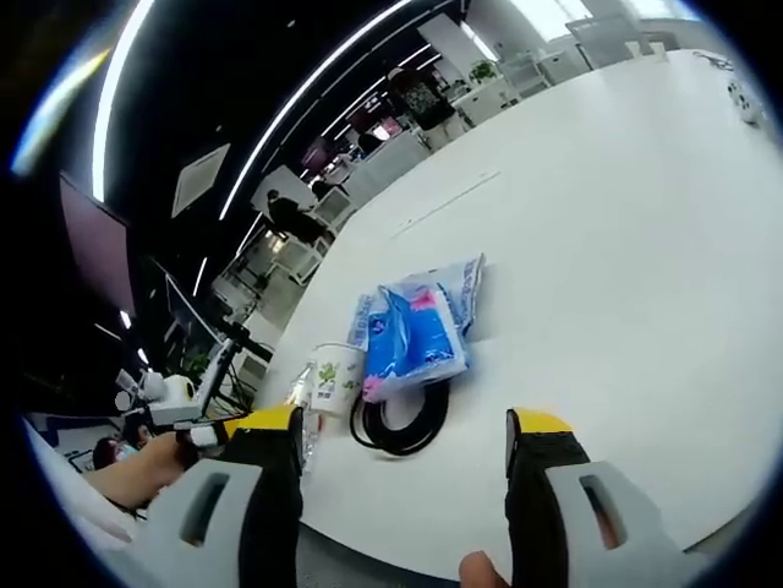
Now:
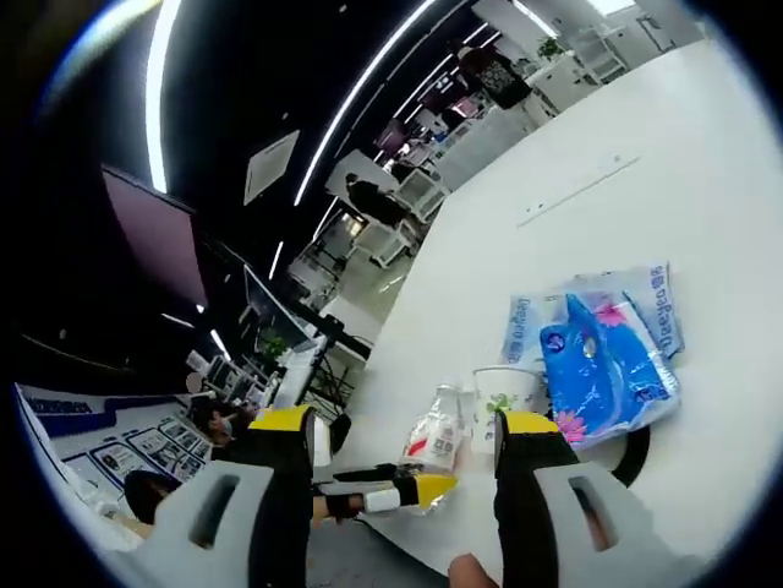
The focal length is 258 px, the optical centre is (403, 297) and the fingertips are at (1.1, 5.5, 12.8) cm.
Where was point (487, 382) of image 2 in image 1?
[322, 355]
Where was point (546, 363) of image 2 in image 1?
[369, 342]
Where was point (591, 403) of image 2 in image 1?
[390, 368]
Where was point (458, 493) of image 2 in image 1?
[318, 455]
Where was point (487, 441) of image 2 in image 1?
[320, 399]
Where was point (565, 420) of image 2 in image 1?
[371, 380]
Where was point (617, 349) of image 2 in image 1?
[421, 327]
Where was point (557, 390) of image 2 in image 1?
[371, 361]
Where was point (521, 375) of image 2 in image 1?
[346, 350]
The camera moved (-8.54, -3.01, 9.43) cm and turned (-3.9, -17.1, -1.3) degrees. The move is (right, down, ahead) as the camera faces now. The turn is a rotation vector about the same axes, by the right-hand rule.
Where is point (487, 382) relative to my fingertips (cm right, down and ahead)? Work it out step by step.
In image 1: (322, 355)
Lens distortion: too large to triangulate
Depth by eye ≈ 21.8 cm
Right of the camera ≈ 7.7 cm
Down from the camera ≈ 7.8 cm
Offset = (right, down, depth) − fingertips = (7.7, 7.8, 21.8) − (1.1, 5.5, 12.8) = (6.6, 2.3, 9.0) cm
Would closing now pinch that exact spot? no
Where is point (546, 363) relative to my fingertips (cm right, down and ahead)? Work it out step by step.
In image 1: (369, 342)
Lens distortion: too large to triangulate
Depth by eye ≈ 21.1 cm
Right of the camera ≈ 13.4 cm
Down from the camera ≈ 6.2 cm
Offset = (right, down, depth) − fingertips = (13.4, 6.2, 21.1) − (1.1, 5.5, 12.8) = (12.3, 0.7, 8.3) cm
Would closing now pinch that exact spot? no
